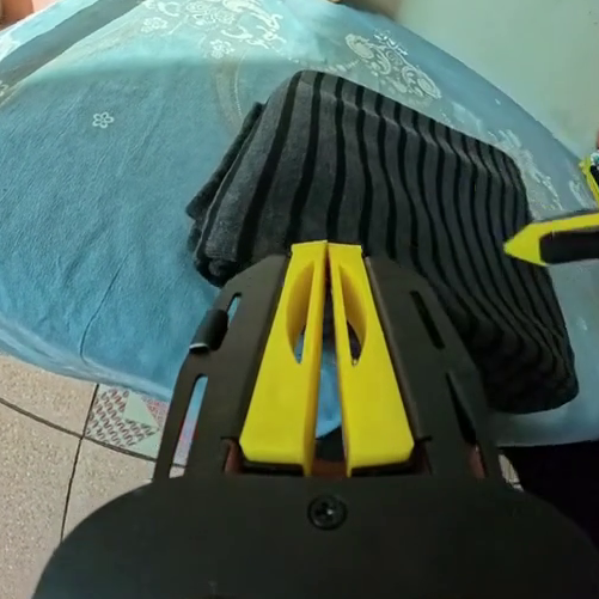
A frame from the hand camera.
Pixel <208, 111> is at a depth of 40cm.
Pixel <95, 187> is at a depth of 30cm.
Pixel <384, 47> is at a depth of 71cm.
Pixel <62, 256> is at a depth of 27cm.
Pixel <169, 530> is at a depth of 5cm.
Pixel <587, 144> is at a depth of 106cm.
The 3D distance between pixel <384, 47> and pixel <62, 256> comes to 89cm.
